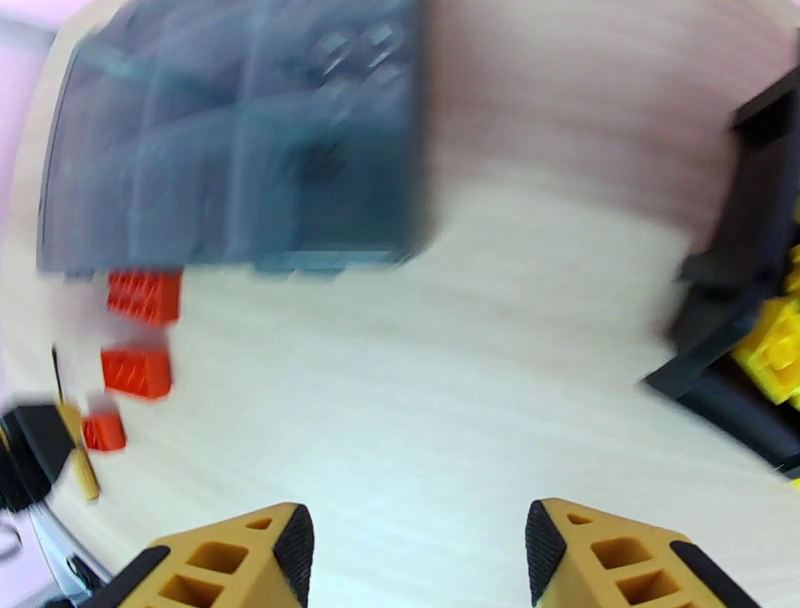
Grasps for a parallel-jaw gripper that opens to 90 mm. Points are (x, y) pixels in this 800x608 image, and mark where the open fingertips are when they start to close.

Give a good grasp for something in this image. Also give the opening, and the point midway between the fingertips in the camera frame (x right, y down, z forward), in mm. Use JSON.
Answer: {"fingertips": [[136, 331], [144, 403]], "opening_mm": 54, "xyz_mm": [-197, 38, 253]}

